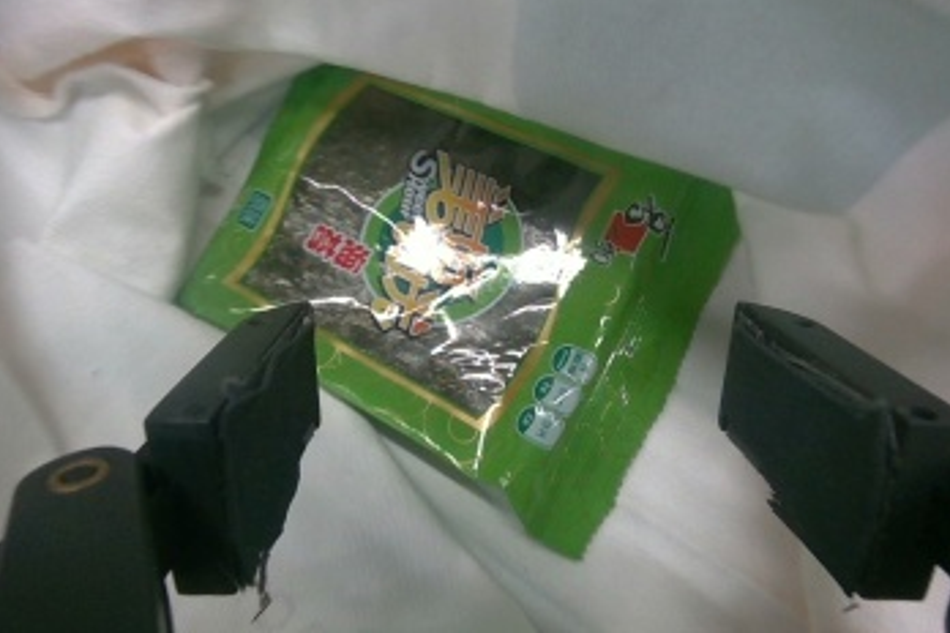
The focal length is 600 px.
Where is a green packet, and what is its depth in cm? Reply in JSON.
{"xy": [500, 255], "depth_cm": 17.6}
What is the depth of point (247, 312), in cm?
18.0
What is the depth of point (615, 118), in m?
0.16
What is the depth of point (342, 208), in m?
0.19
